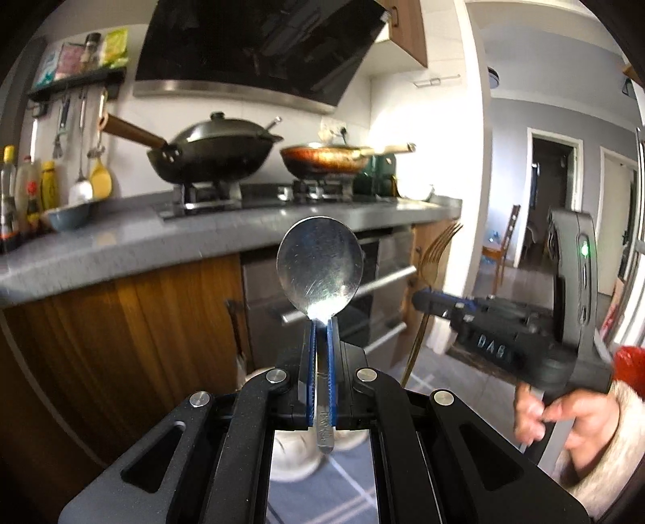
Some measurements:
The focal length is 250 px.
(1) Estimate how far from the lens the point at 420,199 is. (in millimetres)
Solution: 1053
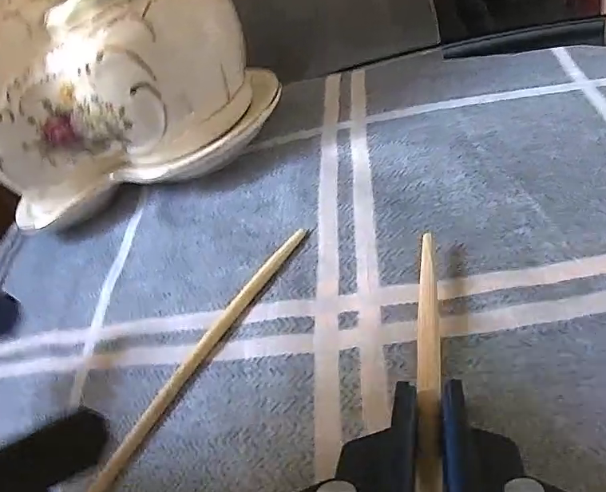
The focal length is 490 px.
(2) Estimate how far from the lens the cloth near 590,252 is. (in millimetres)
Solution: 143
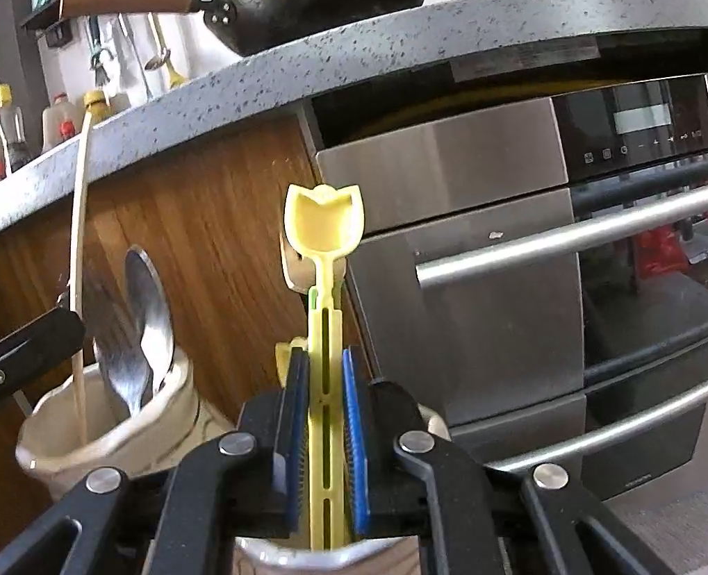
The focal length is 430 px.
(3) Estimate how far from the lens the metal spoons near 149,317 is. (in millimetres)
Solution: 153
